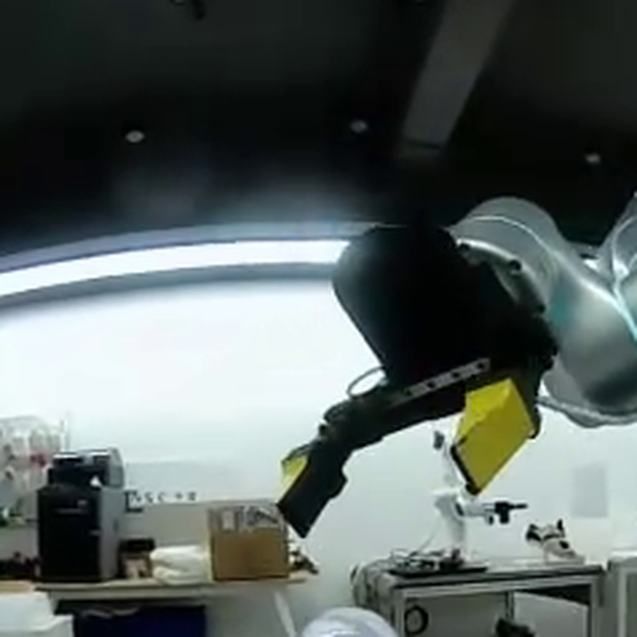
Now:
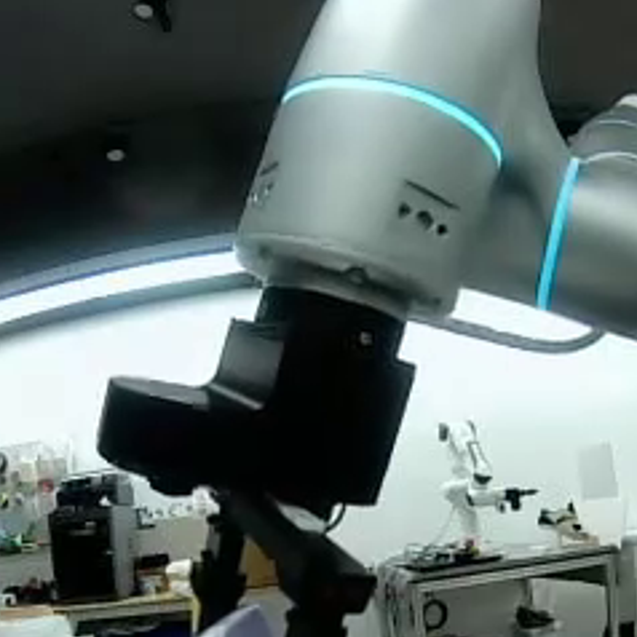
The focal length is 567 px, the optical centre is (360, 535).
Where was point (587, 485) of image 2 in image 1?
[577, 504]
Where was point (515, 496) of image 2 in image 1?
[504, 509]
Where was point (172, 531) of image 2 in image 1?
[160, 517]
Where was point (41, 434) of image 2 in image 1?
[37, 410]
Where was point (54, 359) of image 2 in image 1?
[57, 335]
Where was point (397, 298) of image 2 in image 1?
moved
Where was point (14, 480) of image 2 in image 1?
[6, 453]
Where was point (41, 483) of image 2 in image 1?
[33, 458]
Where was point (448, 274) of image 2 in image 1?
moved
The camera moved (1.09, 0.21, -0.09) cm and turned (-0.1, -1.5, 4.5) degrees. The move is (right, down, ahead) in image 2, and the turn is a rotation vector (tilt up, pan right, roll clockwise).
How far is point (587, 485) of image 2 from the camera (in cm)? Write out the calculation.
In image 1: (577, 504)
Lens distortion: too large to triangulate
Depth by eye ≈ 286.1 cm
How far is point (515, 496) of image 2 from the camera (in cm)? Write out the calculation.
In image 1: (504, 509)
Lens distortion: small
With the camera's turn undone = (504, 509) rotated by (0.1, 1.5, -4.5) degrees = (517, 496)
Shift in x = 517 - 515 = 2 px, too small to triangulate
Depth by eye ≈ 263.9 cm
